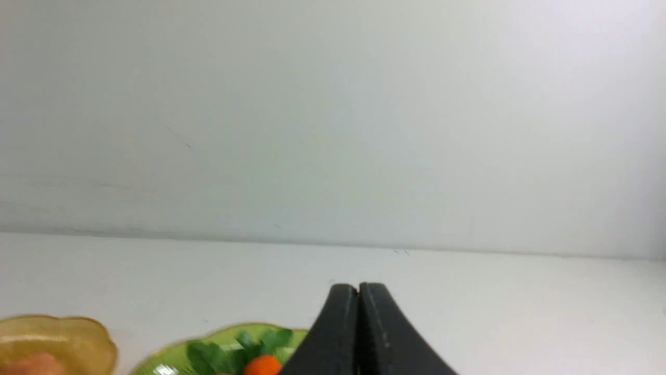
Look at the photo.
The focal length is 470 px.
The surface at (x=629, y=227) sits 70 centimeters from the camera.
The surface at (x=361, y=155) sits 63 centimeters from the camera.
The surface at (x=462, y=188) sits 65 centimeters from the camera.
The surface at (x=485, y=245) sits 70 centimeters from the camera.
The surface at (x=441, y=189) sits 65 centimeters from the camera.
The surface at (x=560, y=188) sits 66 centimeters from the camera.
